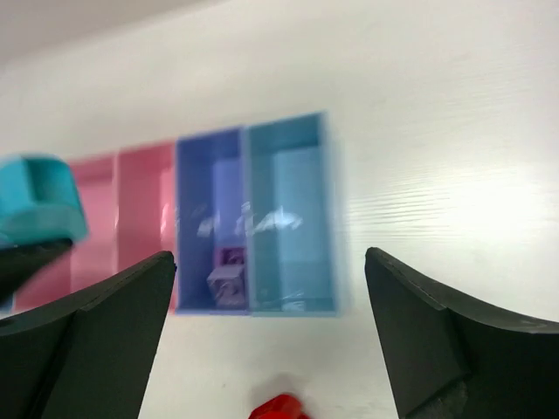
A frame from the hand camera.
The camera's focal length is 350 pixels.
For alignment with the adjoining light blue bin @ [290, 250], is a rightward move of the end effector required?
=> Yes
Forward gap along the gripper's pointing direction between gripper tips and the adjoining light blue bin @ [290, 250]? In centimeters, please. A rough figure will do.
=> 12cm
